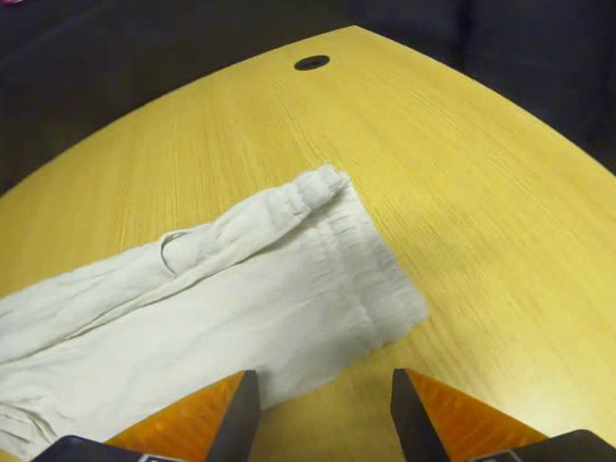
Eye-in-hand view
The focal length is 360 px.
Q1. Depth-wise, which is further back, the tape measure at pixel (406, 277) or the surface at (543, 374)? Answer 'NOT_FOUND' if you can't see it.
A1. NOT_FOUND

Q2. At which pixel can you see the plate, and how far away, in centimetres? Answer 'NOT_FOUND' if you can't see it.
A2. NOT_FOUND

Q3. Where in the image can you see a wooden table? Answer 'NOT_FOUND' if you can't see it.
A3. (513, 263)

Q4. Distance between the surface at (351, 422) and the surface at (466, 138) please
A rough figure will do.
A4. About 26 centimeters.

